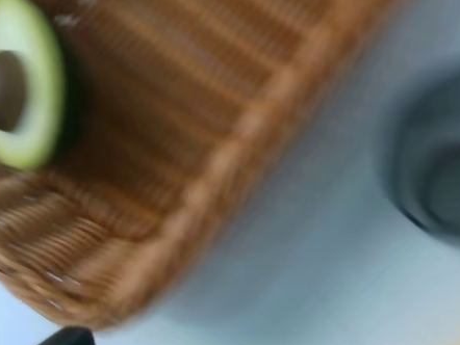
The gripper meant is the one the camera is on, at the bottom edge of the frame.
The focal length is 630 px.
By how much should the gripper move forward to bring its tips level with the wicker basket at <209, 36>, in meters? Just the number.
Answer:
0.250
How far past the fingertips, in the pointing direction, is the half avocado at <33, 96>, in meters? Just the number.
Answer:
0.216
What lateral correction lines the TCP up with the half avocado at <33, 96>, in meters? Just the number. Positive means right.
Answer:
-0.140
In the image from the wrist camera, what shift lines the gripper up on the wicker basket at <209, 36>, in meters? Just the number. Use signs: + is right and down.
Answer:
(-0.057, -0.014)
